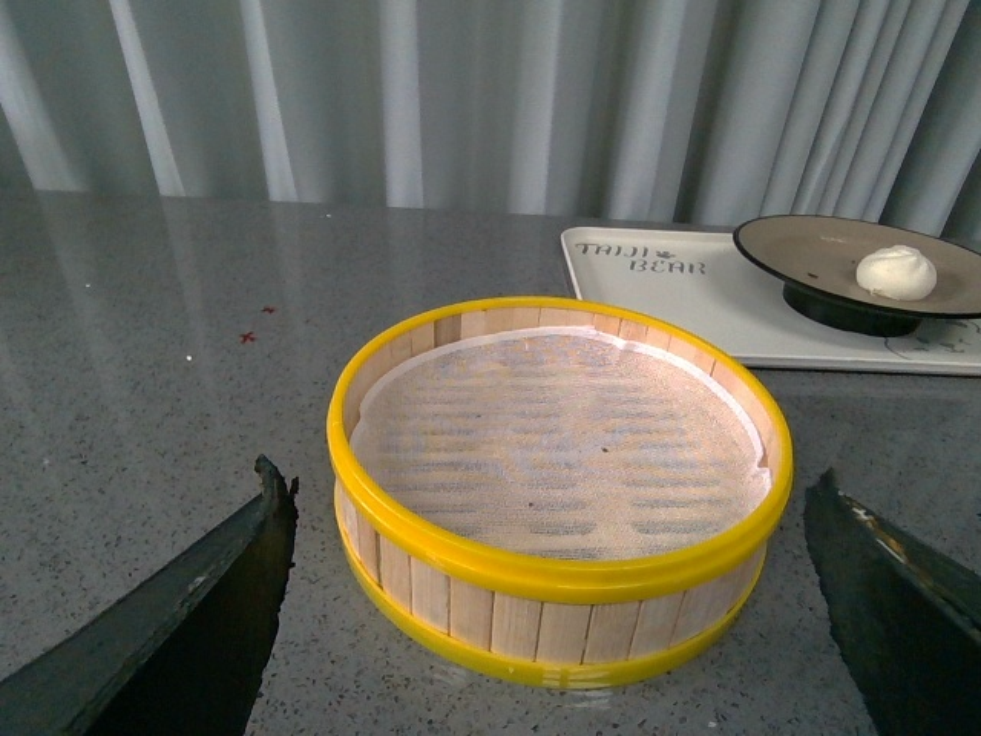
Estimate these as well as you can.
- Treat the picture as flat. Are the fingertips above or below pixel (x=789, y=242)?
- below
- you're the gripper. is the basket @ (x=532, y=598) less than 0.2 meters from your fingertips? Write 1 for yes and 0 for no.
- 1
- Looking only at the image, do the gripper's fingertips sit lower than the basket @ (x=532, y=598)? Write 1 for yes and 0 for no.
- 0
